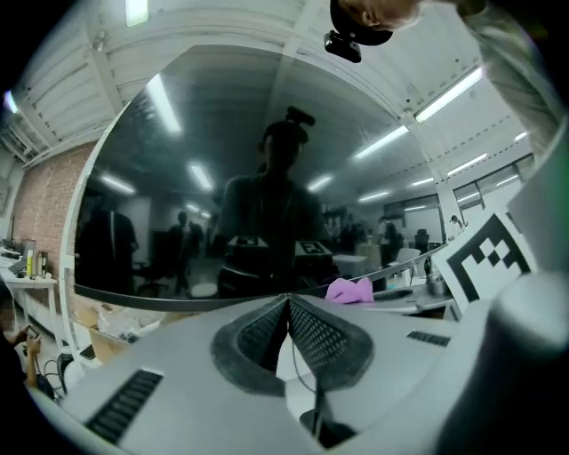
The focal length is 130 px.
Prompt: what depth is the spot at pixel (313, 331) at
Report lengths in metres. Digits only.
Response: 0.075

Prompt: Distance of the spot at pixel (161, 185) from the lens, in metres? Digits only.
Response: 0.166

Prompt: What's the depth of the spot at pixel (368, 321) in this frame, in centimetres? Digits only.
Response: 6.1

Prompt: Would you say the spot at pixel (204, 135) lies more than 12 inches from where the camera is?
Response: nope

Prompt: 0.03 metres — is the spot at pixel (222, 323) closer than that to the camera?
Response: nope

